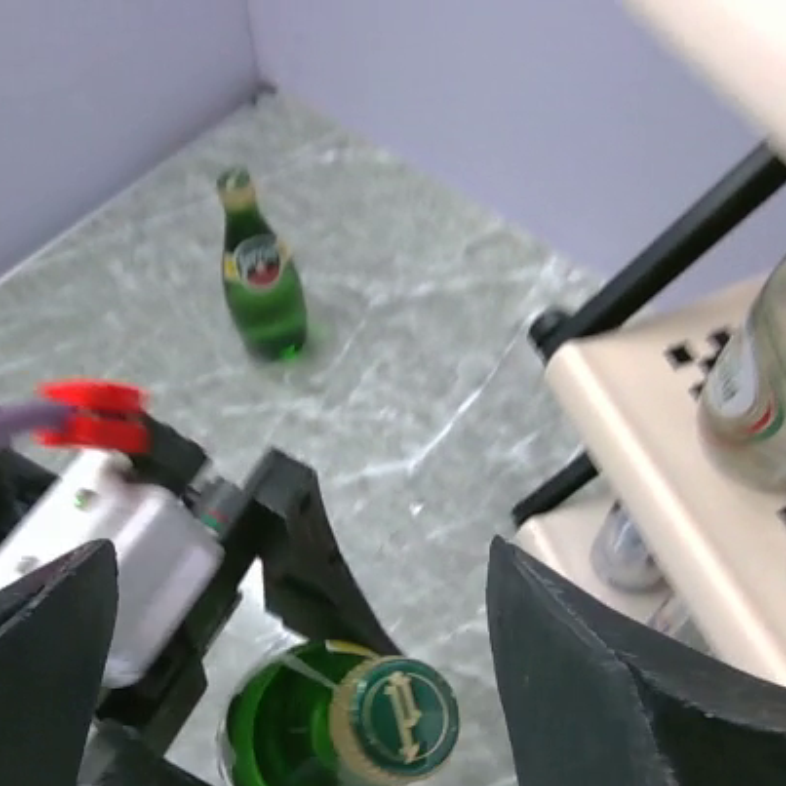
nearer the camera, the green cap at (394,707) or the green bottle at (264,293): the green cap
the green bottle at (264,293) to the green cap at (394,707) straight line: 19.8 inches
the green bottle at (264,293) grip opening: 2.2 inches
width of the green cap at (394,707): 1.1 inches
